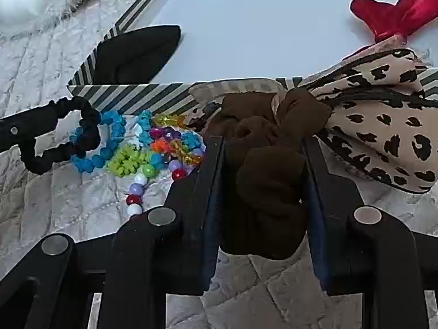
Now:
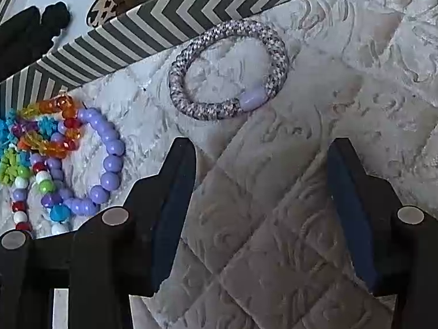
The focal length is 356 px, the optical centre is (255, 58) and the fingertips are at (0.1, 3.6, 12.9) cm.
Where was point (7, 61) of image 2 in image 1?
[143, 65]
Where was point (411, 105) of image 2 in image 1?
out of view
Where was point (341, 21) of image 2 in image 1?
out of view
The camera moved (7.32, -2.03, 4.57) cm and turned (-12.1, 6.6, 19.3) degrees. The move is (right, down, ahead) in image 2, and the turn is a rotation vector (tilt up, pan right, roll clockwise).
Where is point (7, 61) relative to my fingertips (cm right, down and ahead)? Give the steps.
Same point in image 1: (143, 65)
Lens distortion: too large to triangulate
Depth ≈ 25.2 cm
Right of the camera ≈ -21.4 cm
Down from the camera ≈ 0.3 cm
From the fingertips = (right, down, depth) − fingertips = (-21.4, 0.3, 25.2) − (0.1, 3.6, 12.9) = (-21.5, -3.3, 12.3) cm
Is that point where the fingertips would close? no
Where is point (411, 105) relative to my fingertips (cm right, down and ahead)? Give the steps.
Same point in image 1: out of view, so can't triangulate
Depth ≈ 12.1 cm
Right of the camera ≈ 5.7 cm
Down from the camera ≈ 1.7 cm
From the fingertips = (right, down, depth) − fingertips = (5.7, 1.7, 12.1) − (0.1, 3.6, 12.9) = (5.6, -1.9, -0.8) cm
Is that point where the fingertips would close? no
